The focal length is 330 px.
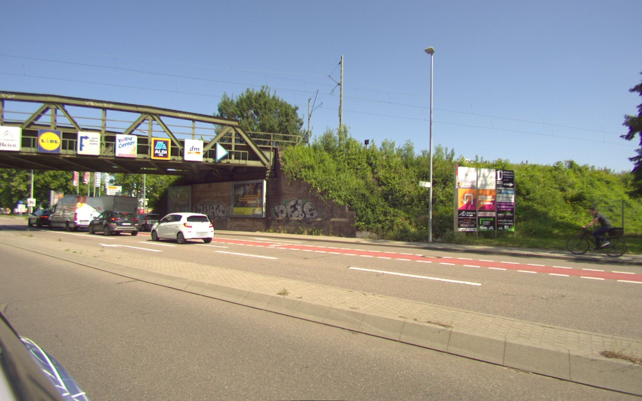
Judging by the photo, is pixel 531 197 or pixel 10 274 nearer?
pixel 10 274

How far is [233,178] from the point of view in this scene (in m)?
30.8

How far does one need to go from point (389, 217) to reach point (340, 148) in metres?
8.10

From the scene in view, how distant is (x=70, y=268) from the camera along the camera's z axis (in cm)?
830

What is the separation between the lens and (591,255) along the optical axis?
12585 mm

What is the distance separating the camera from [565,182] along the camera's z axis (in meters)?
29.7

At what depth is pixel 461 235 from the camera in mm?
17550

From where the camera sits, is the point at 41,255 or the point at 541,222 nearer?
the point at 41,255

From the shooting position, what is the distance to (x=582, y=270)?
366 inches

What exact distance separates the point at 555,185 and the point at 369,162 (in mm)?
17047

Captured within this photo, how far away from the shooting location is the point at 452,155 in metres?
29.7

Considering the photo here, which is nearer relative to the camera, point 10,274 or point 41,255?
point 10,274

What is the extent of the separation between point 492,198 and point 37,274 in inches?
764

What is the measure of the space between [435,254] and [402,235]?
5.28 meters

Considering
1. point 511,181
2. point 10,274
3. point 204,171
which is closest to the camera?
point 10,274

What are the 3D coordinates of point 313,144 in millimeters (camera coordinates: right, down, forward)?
(-220, -4272, 26541)

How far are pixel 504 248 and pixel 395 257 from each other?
6.35m

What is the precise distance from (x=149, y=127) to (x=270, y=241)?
1245 centimetres

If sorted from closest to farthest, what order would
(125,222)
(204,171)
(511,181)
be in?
1. (511,181)
2. (125,222)
3. (204,171)

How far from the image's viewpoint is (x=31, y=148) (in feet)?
71.1

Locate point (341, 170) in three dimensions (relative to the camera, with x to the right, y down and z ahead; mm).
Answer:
(1812, -2007, 23944)

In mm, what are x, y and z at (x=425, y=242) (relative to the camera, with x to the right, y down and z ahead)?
(5807, 2235, 17715)

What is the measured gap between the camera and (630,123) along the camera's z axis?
769 inches
